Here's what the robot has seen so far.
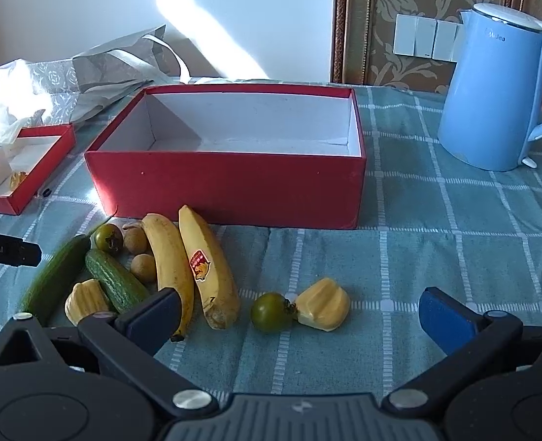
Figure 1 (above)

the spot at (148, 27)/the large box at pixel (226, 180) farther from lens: The spot at (148, 27).
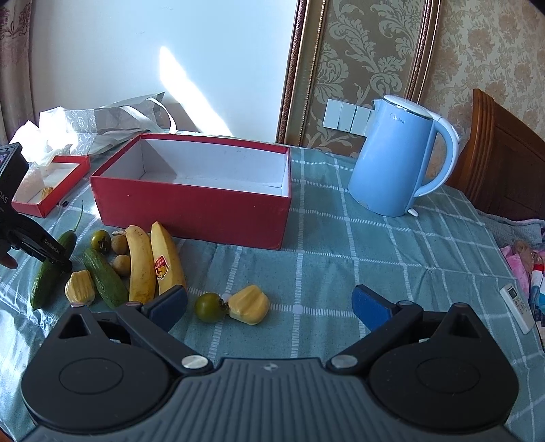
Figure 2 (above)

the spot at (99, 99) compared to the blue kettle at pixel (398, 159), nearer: The blue kettle at pixel (398, 159).
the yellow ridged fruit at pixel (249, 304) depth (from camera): 11.2 in.
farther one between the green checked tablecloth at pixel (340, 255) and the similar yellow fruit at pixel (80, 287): The green checked tablecloth.
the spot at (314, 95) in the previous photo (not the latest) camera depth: 19.0 in.
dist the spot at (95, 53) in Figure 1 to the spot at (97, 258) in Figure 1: 17.9 in.
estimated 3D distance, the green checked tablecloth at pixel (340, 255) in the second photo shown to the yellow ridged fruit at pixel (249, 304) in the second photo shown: 7.1 in.
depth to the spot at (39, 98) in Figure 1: 23.2 in.
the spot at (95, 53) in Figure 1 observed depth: 23.3 in.
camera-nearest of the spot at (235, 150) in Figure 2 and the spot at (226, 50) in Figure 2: The spot at (235, 150) in Figure 2.
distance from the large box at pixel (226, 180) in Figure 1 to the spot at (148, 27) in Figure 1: 27.6 in.
